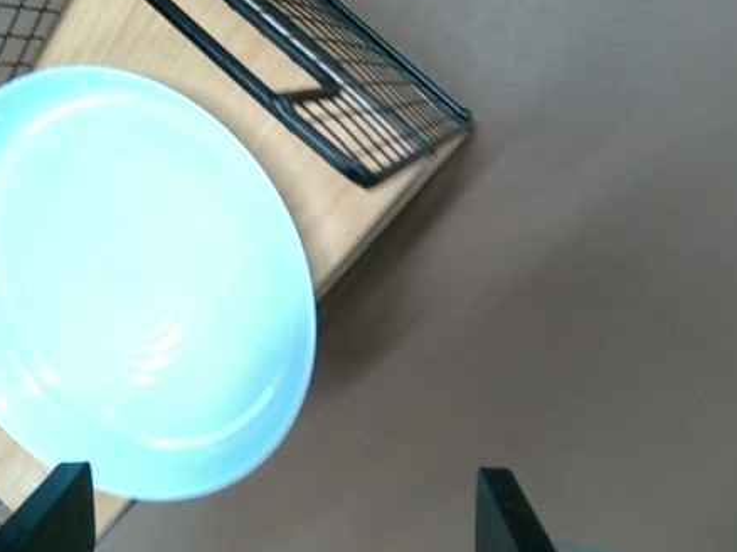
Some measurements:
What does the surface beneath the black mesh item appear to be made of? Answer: Light-coloured wood
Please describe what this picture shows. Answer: A glossy pale blue plate and a black wire-mesh rack are seen with a light wooden surface above a plain greyish-brown background, with two dark gripper fingers at the bottom edge.
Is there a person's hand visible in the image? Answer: No, there is no hand visible in the image.
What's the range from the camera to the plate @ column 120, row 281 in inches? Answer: 10.8
